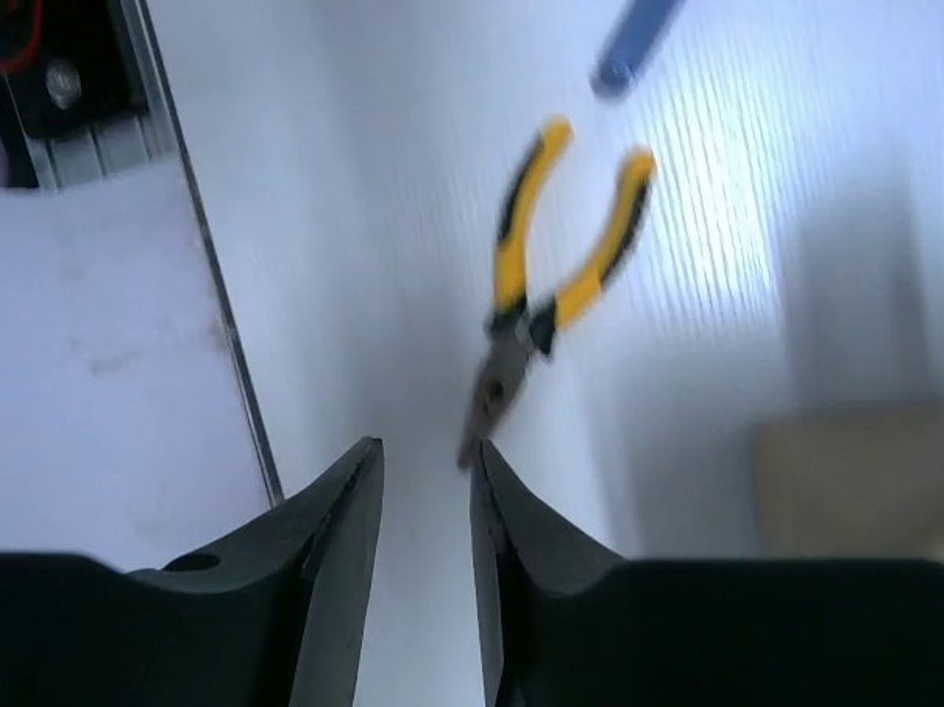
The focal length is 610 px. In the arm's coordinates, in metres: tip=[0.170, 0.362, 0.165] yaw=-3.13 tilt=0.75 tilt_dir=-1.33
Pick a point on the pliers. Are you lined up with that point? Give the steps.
Pliers: pixel (521, 334)
Where the gripper would land, going straight down: (501, 371)
Gap right in the image ≈ 0.009 m
Gap up in the image ≈ 0.017 m
Image right, in the arm's axes = (cos(yaw), sin(yaw)) = (cos(-3.13), sin(-3.13)) = (-1.000, -0.012)
Image up, in the arm's axes = (-sin(yaw), cos(yaw)) = (0.012, -1.000)
Move = gap right × image right + gap up × image up = 0.009 × (-1.000, -0.012) + 0.017 × (0.012, -1.000) = (-0.009, -0.017) m
Goal = tip + move = (0.170, 0.362) + (-0.009, -0.017) = (0.161, 0.345) m
Length of the move = √((-0.009)² + (-0.017)²) = 0.019 m
Lined up (within 0.02 m)? 0.019 < 0.02, so yes
